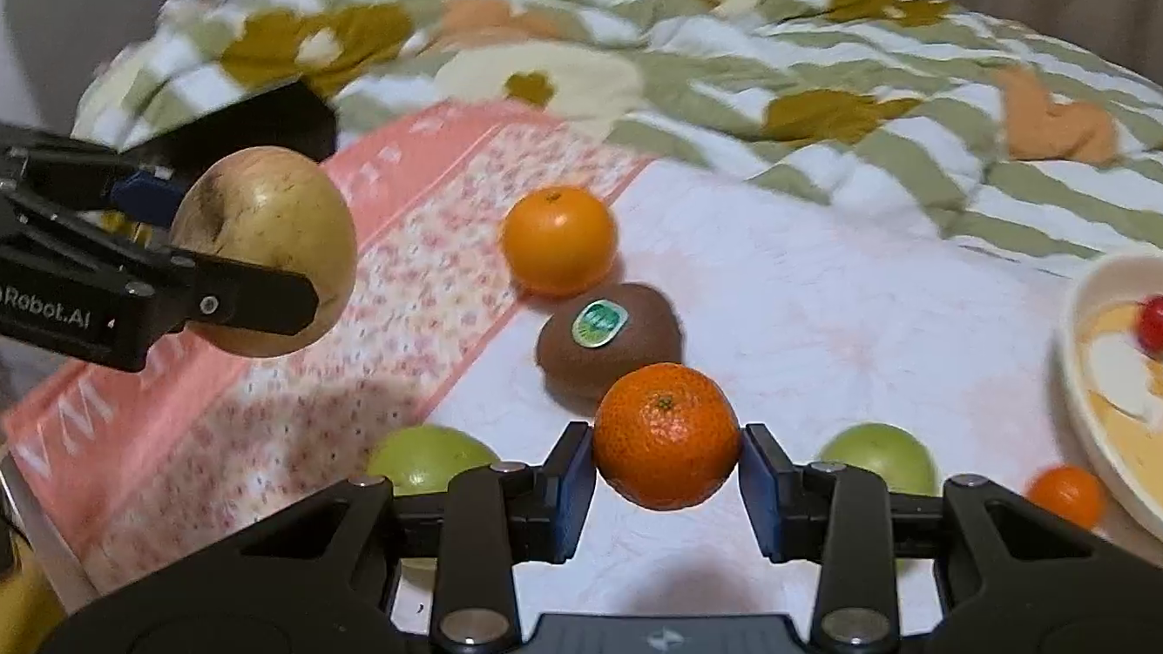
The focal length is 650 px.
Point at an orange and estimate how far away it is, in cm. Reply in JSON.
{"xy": [665, 422], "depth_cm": 13.3}
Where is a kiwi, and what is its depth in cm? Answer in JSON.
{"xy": [651, 335], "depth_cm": 26.3}
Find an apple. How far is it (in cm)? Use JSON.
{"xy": [418, 457], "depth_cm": 20.7}
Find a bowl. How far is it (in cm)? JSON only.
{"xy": [1125, 277], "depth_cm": 30.5}
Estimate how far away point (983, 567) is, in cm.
6.6
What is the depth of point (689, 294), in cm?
32.8
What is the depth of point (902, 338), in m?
0.308
